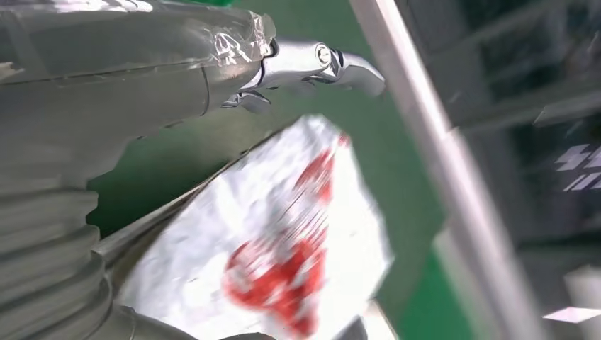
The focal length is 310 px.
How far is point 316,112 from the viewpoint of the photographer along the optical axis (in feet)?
1.637

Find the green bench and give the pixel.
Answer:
(369, 142)

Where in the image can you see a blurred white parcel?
(283, 241)

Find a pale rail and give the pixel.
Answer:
[433, 163]
